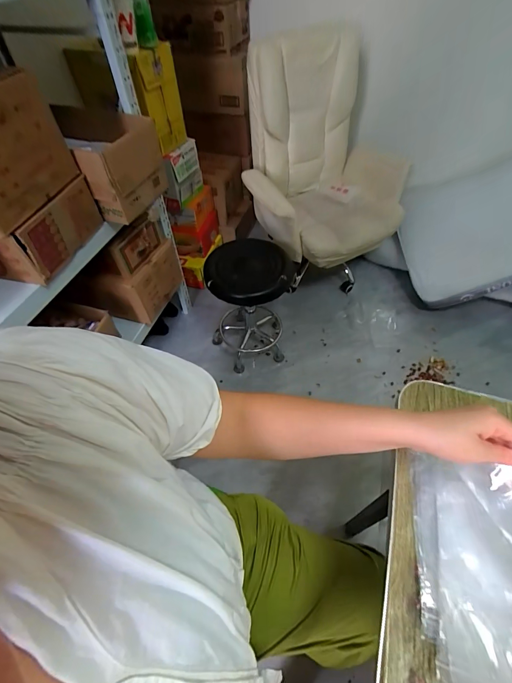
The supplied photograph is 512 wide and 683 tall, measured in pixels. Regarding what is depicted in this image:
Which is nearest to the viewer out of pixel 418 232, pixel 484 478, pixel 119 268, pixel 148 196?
pixel 484 478

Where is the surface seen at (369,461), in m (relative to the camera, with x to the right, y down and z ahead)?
(0.406, 0.429, 1.130)

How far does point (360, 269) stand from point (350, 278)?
8.57 inches

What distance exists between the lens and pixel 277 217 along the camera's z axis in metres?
1.285

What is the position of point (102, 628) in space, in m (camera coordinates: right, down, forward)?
(-0.094, 0.175, 0.192)

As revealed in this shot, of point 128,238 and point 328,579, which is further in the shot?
point 128,238

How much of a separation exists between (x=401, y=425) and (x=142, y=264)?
112.8 cm

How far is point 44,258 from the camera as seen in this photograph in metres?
0.760

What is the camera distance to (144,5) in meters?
1.431

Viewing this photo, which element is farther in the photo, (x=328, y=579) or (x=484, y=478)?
(x=328, y=579)

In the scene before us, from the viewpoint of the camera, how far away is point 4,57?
1.007 m

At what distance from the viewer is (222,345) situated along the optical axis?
5.046 feet

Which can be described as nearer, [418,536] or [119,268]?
[418,536]

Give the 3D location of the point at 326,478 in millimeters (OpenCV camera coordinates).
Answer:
(253, 490, 1128)

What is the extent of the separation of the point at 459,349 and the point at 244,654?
59.75 inches

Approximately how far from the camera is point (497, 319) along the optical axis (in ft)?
5.073

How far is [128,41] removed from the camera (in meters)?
1.306

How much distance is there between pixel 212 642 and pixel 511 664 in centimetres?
31.1

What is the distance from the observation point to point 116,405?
0.806 ft

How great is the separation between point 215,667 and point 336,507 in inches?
37.08

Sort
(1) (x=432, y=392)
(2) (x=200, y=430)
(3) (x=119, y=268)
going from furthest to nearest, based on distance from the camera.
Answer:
1. (3) (x=119, y=268)
2. (1) (x=432, y=392)
3. (2) (x=200, y=430)

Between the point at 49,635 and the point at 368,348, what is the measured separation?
4.564 feet

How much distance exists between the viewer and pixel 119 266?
1.132 meters
